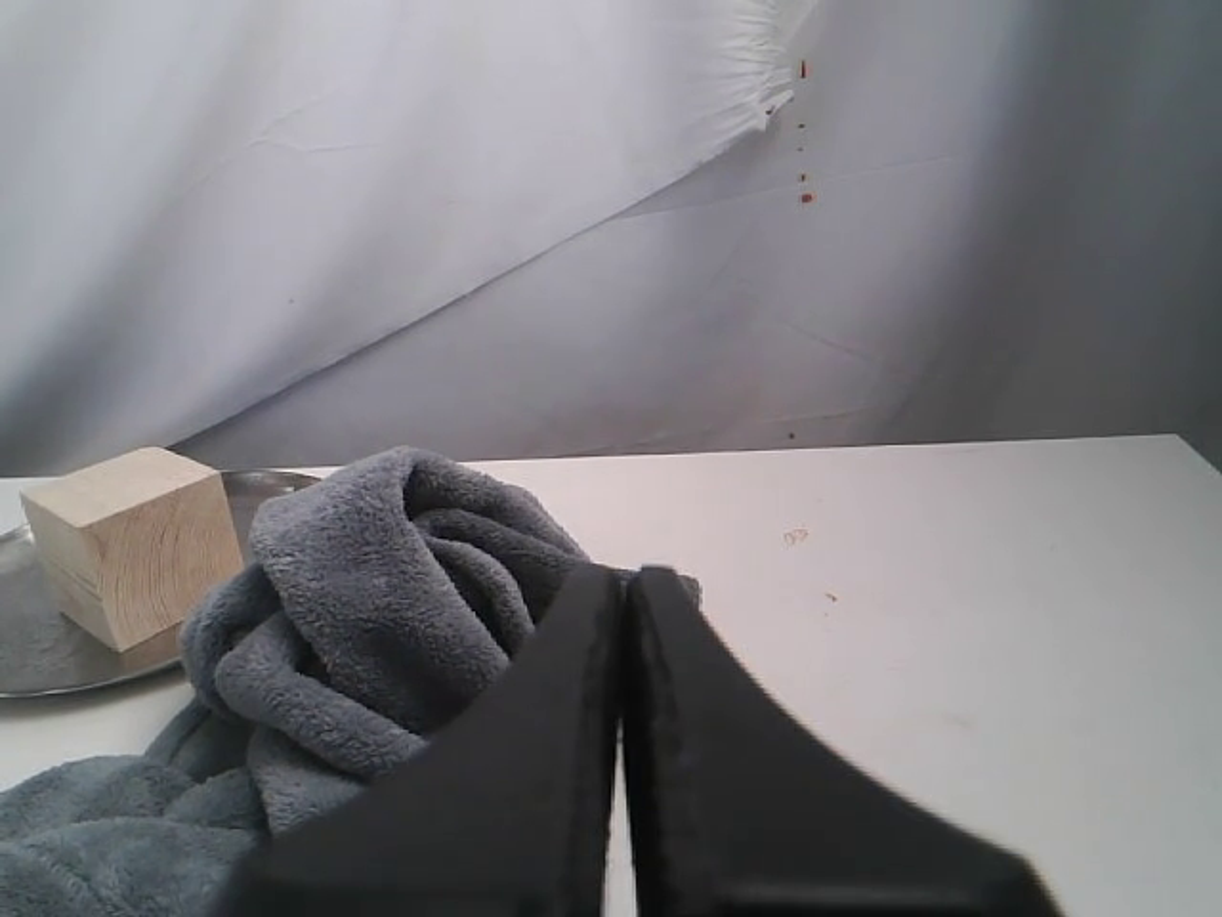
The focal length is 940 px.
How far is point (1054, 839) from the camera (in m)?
0.359
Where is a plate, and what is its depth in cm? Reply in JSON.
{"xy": [48, 658], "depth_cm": 52.5}
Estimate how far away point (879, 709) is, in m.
0.432
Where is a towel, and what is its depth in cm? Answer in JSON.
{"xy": [401, 577], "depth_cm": 37.8}
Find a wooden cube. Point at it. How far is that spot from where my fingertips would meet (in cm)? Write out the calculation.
Where the fingertips would meet: at (621, 684), depth ≈ 12.0 cm
Wooden cube: at (134, 533), depth ≈ 52.0 cm
Forward = object depth − fingertip depth = 52.0 − 12.0 = 40.0 cm
Right of the fingertips ≈ -26.1 cm
Down from the fingertips ≈ 2.9 cm
Total distance = √(forward² + right² + down²) = √(40.0² + (-26.1)² + 2.9²) = 47.8 cm
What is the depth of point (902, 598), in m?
0.514
